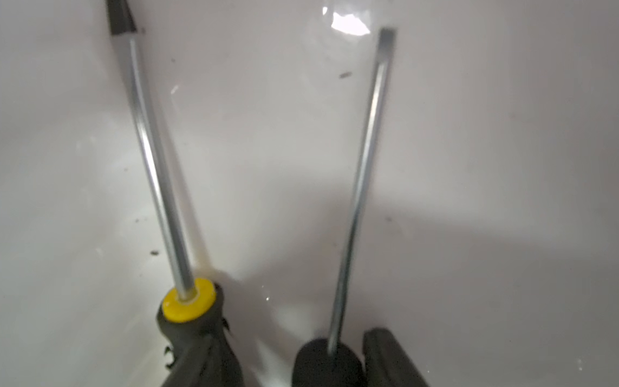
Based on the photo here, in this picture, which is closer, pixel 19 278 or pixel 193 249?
pixel 19 278

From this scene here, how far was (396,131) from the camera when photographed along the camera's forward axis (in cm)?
7.3

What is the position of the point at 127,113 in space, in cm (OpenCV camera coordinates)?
(-4.3, -1.8, 8.3)

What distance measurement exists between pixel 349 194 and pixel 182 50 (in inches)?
1.81

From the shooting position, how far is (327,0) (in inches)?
2.52

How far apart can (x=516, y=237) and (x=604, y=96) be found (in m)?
0.029

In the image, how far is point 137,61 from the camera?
0.075m

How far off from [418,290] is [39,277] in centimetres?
8.4

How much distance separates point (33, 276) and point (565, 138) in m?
0.108

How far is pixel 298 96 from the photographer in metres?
0.074

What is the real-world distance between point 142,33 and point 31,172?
0.035 m

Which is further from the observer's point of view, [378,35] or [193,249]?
[193,249]

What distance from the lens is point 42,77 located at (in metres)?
0.068

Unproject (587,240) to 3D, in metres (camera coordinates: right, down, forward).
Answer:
(0.052, 0.008, 0.073)

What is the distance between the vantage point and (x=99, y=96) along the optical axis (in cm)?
7.8

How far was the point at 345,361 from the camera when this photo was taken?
0.330 ft

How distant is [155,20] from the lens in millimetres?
71

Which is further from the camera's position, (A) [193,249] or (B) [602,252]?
(A) [193,249]

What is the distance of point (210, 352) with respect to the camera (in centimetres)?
9.3

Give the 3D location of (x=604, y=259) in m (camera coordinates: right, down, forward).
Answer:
(0.056, 0.011, 0.074)
